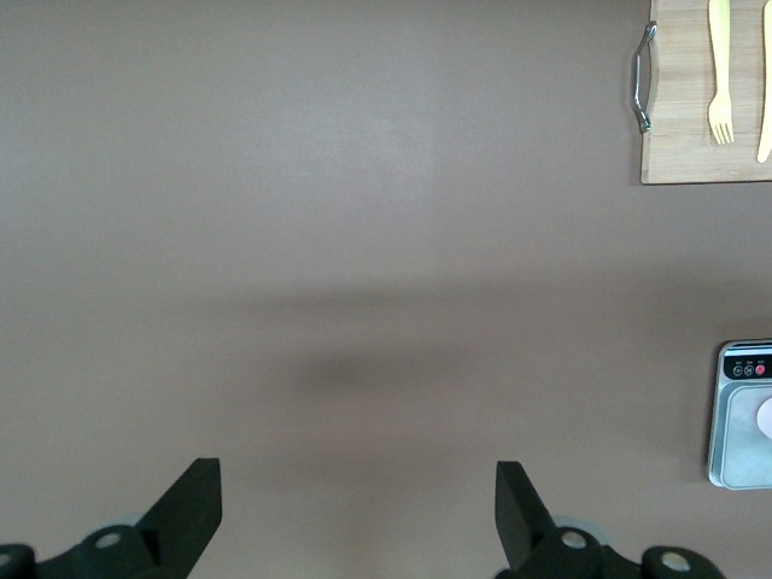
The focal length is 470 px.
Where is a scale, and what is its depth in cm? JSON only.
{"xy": [738, 415], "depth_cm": 59.1}
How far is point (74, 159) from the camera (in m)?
0.531
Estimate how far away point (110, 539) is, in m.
0.103
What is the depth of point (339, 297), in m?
0.573
